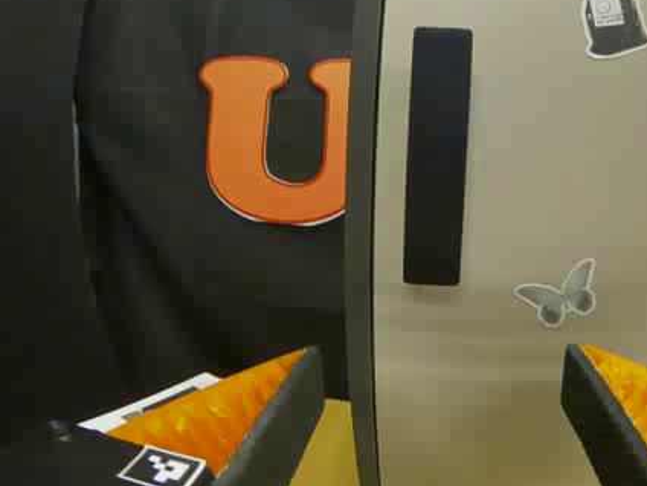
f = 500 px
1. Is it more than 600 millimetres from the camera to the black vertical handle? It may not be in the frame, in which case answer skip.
No.
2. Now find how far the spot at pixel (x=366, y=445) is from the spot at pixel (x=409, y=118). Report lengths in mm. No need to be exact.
250 millimetres.
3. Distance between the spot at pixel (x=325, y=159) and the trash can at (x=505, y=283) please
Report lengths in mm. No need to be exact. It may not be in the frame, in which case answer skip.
skip
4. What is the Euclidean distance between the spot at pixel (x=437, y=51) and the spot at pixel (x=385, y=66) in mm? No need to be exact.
30 millimetres.
